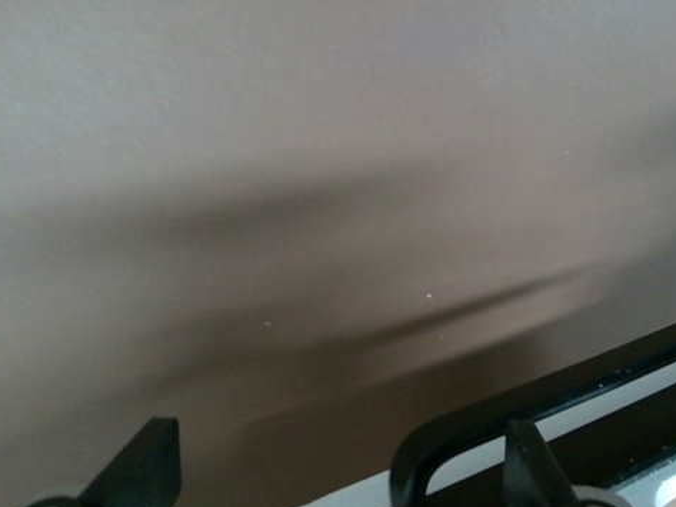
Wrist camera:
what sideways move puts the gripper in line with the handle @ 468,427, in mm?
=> I'd say 41mm right.
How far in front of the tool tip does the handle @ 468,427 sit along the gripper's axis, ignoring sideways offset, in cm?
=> Still 2.4cm.
